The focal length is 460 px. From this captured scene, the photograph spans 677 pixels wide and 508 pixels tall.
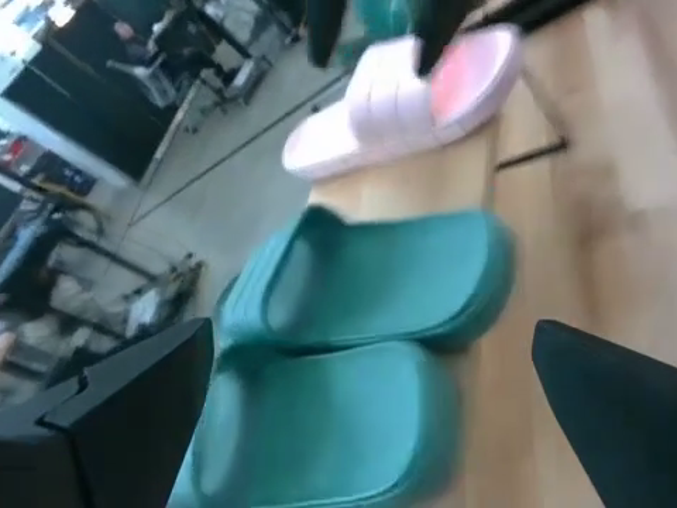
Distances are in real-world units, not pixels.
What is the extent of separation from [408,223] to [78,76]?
506.4cm

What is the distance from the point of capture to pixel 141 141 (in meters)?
4.82

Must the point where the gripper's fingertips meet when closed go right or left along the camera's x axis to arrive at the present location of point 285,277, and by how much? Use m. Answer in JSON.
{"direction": "left", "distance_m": 0.047}

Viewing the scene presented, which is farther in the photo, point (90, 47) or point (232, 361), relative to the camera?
point (90, 47)

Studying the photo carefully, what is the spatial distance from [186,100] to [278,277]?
4.82 meters

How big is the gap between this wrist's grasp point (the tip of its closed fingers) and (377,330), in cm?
15.5

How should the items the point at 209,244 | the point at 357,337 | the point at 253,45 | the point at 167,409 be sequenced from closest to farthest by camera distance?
the point at 167,409 < the point at 357,337 < the point at 209,244 < the point at 253,45

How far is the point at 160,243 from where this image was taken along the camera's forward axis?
12.582 feet

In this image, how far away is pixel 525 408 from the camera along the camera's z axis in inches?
14.09

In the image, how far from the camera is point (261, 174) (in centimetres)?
317.4

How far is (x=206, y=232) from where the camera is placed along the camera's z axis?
10.762 feet

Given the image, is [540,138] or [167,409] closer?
[167,409]

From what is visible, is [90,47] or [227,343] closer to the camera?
[227,343]

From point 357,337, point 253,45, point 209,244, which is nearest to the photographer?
point 357,337

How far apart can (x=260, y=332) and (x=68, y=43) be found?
5.03 m

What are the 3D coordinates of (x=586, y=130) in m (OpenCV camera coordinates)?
(0.247, -0.123, 0.456)

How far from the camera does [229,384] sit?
30.4 cm

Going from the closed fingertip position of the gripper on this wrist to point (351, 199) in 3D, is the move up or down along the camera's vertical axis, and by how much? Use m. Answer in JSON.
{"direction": "up", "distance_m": 0.068}

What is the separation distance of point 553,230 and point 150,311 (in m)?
3.00

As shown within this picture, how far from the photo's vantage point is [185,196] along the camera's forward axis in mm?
4024

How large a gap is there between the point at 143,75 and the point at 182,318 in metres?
2.70

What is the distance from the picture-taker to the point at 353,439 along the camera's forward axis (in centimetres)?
23.5

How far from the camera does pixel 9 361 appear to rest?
7.985 ft

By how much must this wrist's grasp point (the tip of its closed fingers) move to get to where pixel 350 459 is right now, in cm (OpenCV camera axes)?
(-0.3, 8.4, 12.1)

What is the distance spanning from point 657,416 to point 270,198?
2.89 meters

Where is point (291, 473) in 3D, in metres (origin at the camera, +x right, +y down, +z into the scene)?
(-0.026, 0.121, 0.250)

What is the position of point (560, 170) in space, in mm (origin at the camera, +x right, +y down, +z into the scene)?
(220, -83, 453)
